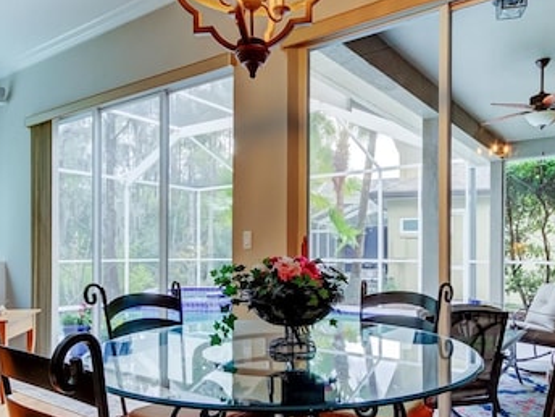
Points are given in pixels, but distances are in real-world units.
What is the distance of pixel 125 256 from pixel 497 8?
3.29 meters

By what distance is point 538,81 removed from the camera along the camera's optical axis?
9.93ft

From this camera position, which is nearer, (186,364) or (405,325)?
(186,364)

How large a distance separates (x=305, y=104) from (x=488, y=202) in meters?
1.24

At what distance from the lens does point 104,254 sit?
4469 millimetres

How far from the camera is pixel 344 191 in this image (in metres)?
3.15

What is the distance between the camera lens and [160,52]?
389 centimetres

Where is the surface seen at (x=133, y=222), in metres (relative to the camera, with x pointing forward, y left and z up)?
(4.30, 1.23, -0.13)

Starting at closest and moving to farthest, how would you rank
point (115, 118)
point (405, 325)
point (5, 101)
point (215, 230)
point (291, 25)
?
point (291, 25)
point (405, 325)
point (215, 230)
point (115, 118)
point (5, 101)

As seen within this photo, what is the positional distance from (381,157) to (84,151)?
2.90m

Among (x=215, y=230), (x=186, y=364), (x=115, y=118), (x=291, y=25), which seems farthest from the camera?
(x=115, y=118)

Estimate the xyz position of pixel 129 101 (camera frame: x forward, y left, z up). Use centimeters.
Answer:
(432, 123, 88)

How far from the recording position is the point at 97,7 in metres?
4.03

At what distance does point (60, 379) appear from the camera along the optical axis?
3.04 ft

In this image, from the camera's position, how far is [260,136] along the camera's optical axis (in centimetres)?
327

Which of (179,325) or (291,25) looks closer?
(291,25)

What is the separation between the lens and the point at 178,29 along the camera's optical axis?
12.5 ft

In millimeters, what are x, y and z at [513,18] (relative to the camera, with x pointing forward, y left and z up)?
(2719, -1242, 985)

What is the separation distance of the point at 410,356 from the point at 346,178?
163 centimetres

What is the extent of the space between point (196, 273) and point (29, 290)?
2.05 meters

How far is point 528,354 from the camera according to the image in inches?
132

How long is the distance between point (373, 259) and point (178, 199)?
5.58 ft

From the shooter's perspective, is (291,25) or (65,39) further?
(65,39)
